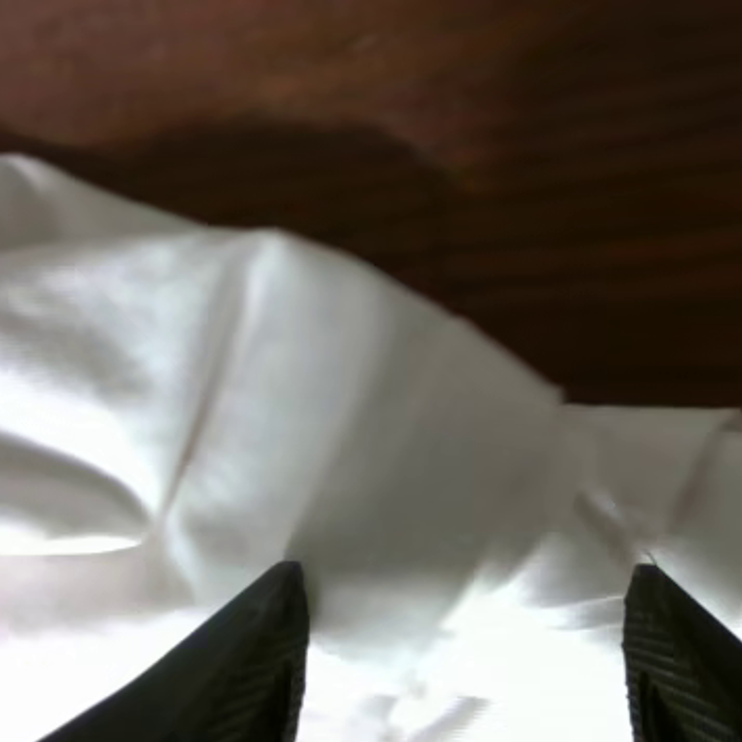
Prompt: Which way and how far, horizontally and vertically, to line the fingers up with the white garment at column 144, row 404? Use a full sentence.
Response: In the plane perpendicular to the gripper's axis, the tool must move to align with the white garment by 0.05 meters to the left and 0.02 meters up.

